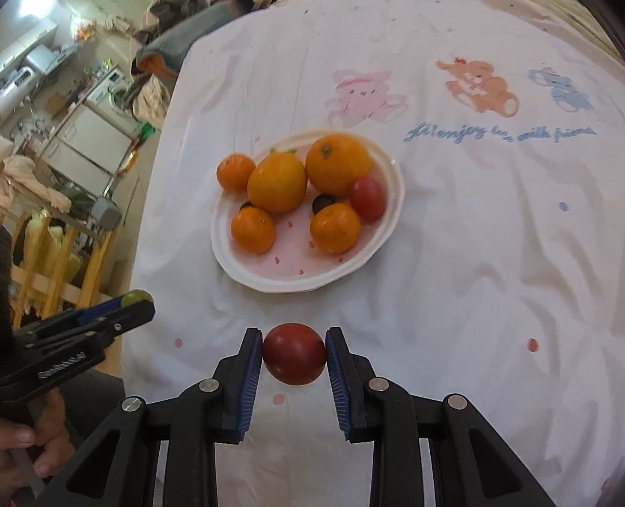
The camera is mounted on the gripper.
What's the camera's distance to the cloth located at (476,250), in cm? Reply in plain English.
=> The cloth located at (476,250) appears at a camera distance of 18.1cm.
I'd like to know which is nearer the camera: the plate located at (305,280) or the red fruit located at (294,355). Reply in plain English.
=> From the camera's viewpoint, the closer of the plate located at (305,280) and the red fruit located at (294,355) is the red fruit.
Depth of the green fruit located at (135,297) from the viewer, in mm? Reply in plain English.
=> Seen from the camera, the green fruit located at (135,297) lies at a depth of 180mm.
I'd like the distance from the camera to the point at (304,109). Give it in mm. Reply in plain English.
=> The point at (304,109) lies at roughly 331mm from the camera.
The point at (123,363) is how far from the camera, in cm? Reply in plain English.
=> The camera is separated from the point at (123,363) by 25.0cm.
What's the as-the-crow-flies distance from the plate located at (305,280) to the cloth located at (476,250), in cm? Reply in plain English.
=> Taking depth into account, the plate located at (305,280) and the cloth located at (476,250) are 14.1cm apart.
